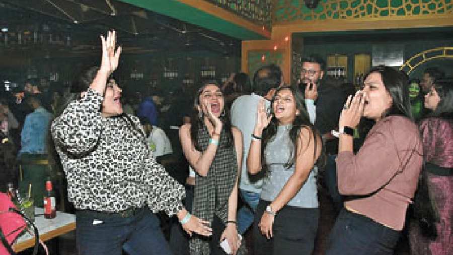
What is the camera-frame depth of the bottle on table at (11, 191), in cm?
240.0
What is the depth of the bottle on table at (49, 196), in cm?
267.4
